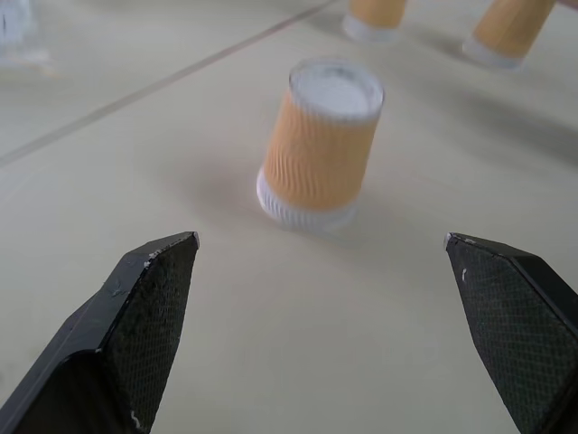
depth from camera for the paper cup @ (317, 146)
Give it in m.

Approximately 0.197 m

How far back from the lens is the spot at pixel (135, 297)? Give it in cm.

Approximately 6.5 cm

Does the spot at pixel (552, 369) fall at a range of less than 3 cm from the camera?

No

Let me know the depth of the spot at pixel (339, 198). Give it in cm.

Approximately 23.1 cm

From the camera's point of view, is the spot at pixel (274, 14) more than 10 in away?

Yes

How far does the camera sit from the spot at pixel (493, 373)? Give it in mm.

Approximately 78 mm

